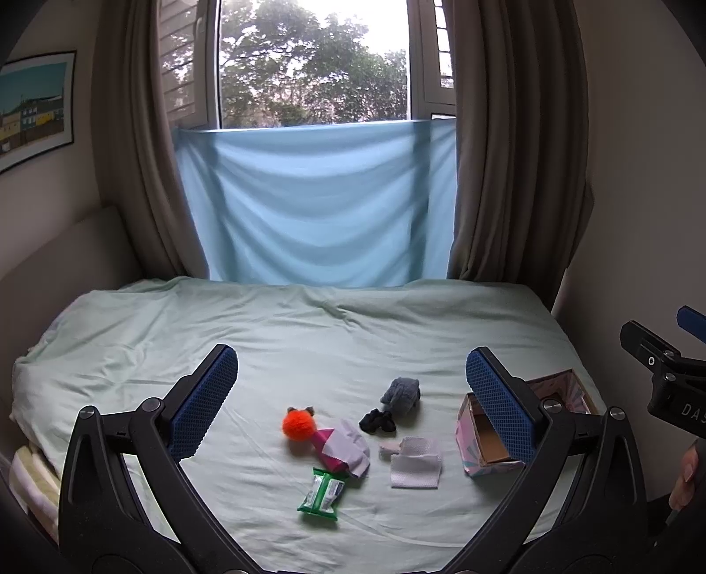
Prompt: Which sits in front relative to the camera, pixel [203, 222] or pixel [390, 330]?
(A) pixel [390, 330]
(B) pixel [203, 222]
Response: A

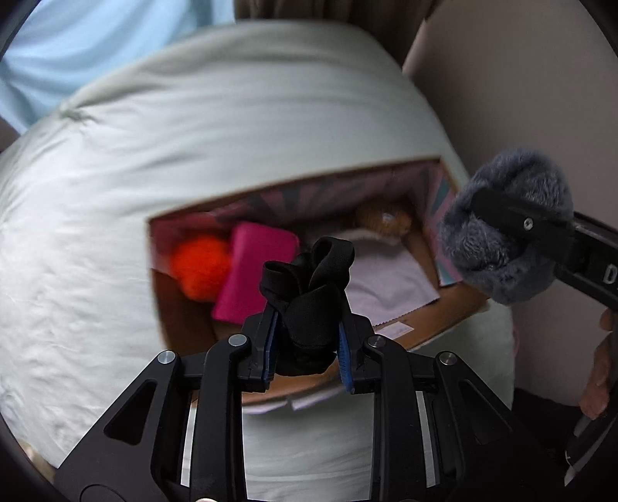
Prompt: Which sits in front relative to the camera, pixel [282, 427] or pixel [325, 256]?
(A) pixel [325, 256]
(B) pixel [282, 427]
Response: A

